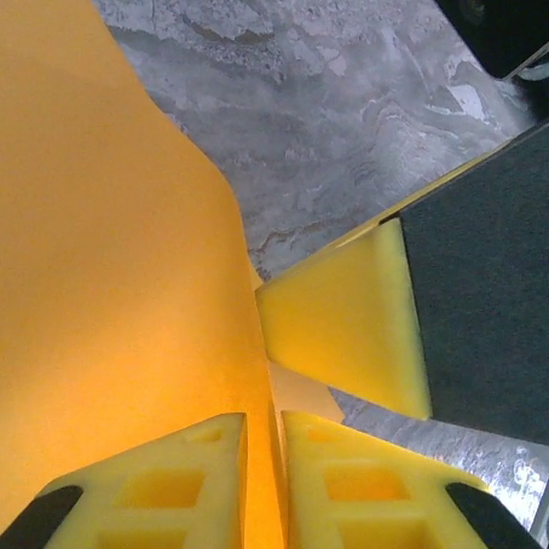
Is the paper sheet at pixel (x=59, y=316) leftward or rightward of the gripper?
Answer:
left
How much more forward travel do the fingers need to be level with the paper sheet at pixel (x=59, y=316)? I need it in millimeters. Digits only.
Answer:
30
